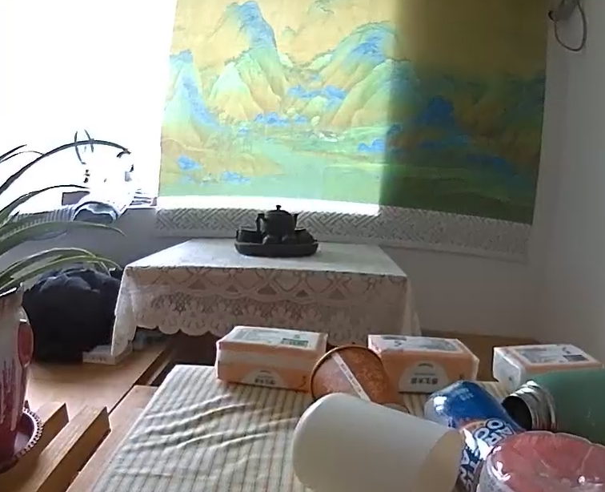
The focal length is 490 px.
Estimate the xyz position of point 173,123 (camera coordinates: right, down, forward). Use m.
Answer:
(-0.499, -0.495, 1.854)

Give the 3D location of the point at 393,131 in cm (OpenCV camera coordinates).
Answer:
(33.0, -44.6, 182.0)

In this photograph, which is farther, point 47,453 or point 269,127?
point 269,127

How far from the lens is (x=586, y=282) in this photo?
1.520 meters

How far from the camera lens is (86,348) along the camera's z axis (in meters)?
1.384

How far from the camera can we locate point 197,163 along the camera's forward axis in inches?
73.56

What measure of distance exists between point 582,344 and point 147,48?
2.470 metres

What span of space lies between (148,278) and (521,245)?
4.633 ft

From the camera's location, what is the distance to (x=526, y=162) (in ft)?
5.925

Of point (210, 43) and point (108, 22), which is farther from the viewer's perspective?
point (108, 22)

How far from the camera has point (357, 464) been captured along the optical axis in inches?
10.70

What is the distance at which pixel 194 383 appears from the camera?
1.672 feet

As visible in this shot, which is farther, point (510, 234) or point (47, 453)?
point (510, 234)

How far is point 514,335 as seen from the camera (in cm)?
189.2

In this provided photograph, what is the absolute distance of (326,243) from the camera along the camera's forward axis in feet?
5.916

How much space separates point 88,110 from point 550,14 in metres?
2.285

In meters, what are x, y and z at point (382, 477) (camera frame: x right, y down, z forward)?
(0.046, 0.132, 0.259)

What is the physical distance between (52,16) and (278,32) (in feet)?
5.314

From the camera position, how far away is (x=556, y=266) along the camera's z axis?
5.777 feet

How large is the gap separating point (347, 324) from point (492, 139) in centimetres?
107.3

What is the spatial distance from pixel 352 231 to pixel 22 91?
6.994 feet

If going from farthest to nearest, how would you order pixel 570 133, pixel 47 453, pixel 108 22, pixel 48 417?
1. pixel 108 22
2. pixel 570 133
3. pixel 48 417
4. pixel 47 453

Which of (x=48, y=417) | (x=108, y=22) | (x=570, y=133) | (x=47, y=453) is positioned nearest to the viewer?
(x=47, y=453)
